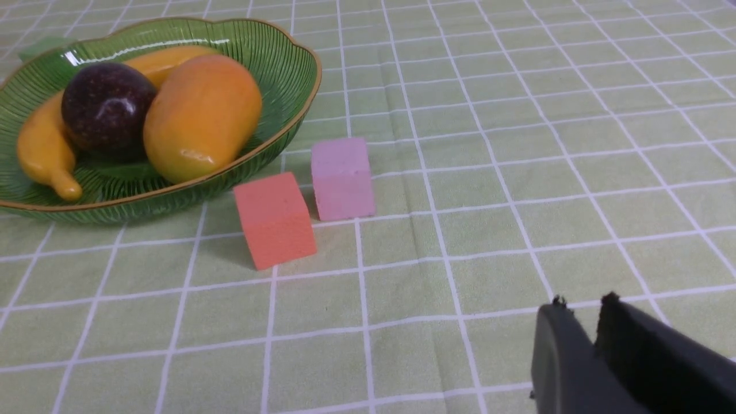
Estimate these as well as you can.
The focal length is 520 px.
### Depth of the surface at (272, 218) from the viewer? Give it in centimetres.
Maybe 28.6 cm.

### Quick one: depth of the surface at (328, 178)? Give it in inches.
The depth is 12.3 in.

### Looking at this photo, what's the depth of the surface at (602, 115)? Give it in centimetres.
I'd say 41.3 cm.

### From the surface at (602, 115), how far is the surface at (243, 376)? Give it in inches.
Estimated: 13.0 in.

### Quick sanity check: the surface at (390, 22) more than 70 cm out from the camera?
No

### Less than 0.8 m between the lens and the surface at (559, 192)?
Yes

